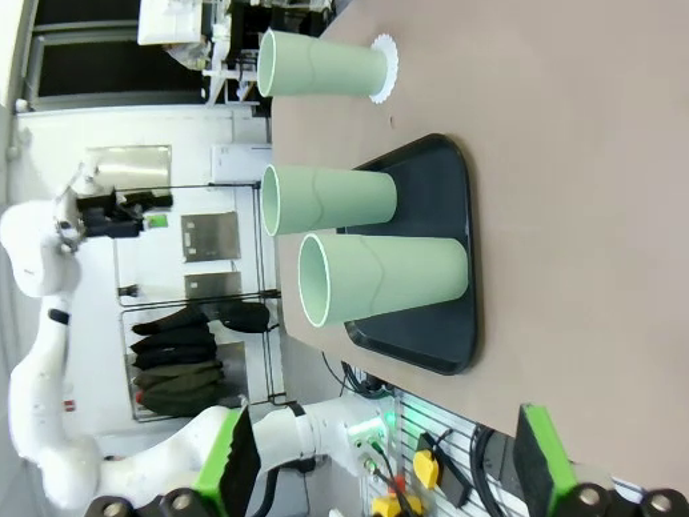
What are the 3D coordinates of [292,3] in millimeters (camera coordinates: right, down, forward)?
(-372, -1743, 2962)

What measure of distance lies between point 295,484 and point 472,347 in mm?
4589

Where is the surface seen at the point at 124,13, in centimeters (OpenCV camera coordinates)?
(-213.5, -236.2, 388.7)

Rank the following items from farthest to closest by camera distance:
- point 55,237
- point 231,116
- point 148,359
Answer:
point 231,116
point 148,359
point 55,237

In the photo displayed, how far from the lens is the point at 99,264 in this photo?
3.79 meters

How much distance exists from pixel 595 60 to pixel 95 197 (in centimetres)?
76.1

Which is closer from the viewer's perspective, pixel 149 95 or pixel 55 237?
pixel 55 237

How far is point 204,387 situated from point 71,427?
4.515ft

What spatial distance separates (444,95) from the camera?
0.50 metres

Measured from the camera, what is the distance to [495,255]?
1.459 feet

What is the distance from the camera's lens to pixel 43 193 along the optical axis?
140.81 inches

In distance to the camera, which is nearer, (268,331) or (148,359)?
(148,359)

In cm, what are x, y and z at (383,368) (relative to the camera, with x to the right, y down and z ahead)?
(5.5, 15.7, 67.6)

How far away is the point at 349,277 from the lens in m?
0.41

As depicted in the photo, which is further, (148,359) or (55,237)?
(148,359)

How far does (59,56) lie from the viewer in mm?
3669

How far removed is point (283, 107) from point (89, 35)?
155.43 inches

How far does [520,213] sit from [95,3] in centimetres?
487.0

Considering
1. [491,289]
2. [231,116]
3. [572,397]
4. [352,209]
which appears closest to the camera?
[572,397]

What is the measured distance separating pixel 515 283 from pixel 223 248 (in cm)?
396.5

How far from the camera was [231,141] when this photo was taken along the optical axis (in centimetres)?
421.1

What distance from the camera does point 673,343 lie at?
0.27m

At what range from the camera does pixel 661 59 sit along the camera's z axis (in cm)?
25.9
